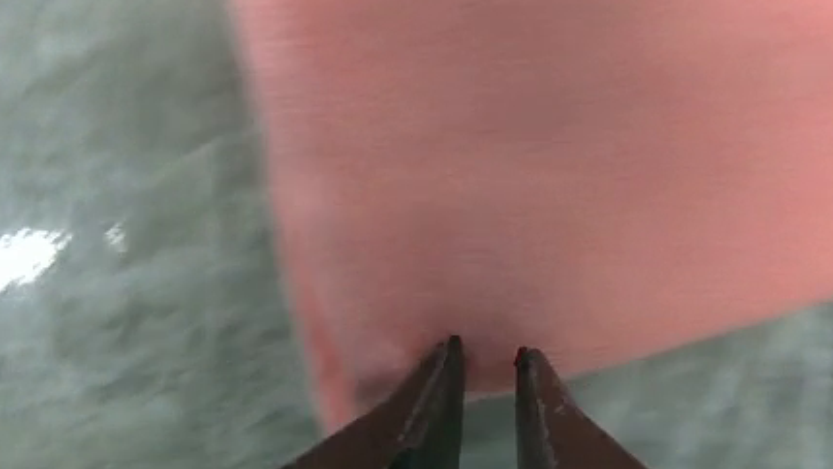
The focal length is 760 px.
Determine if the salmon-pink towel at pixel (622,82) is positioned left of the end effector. no
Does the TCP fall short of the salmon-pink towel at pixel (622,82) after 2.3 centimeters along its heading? yes
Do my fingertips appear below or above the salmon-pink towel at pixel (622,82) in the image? below
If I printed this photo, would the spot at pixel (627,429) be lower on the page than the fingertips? yes
